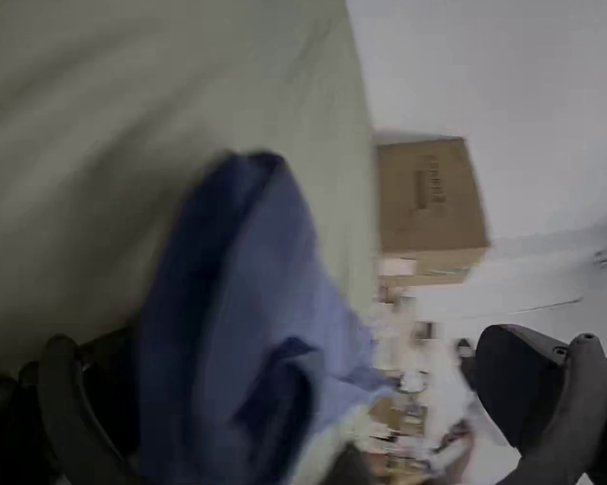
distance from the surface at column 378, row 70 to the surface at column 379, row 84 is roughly 0.07 m
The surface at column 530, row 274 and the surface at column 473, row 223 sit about 2.78 m from each other.
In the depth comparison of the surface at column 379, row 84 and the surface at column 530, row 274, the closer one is the surface at column 379, row 84.
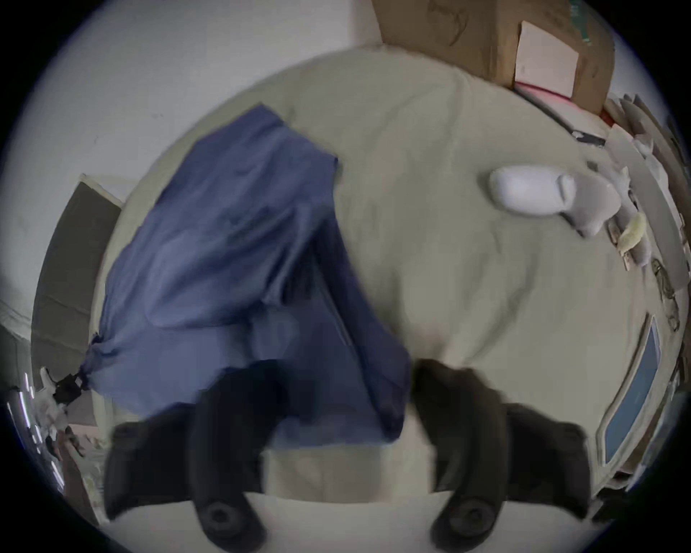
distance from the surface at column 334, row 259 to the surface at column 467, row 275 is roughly 0.08 m
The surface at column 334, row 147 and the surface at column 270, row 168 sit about 0.06 m from each other.
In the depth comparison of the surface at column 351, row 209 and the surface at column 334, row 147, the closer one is the surface at column 351, row 209.
